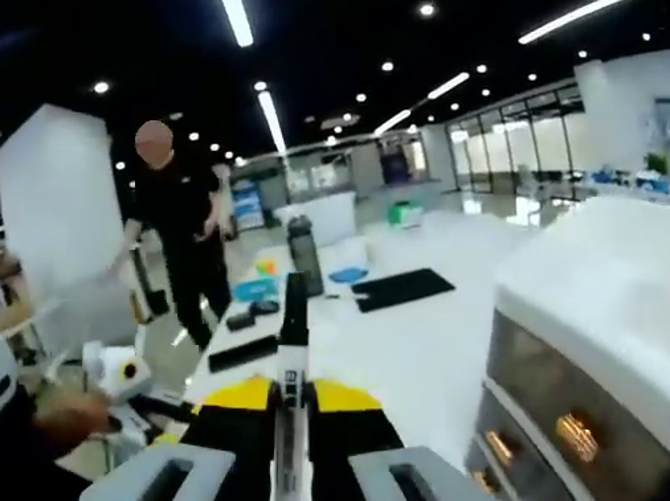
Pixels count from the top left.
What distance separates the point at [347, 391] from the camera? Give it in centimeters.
9.6 centimeters.
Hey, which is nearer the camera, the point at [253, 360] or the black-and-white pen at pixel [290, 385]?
Closer: the black-and-white pen at pixel [290, 385]
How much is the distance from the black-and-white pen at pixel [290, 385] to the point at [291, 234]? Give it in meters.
Around 0.684 meters.
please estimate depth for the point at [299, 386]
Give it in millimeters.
Estimated at 108 millimeters.
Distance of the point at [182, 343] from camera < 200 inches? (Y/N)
Y
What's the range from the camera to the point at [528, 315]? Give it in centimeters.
Around 13.4 centimeters.
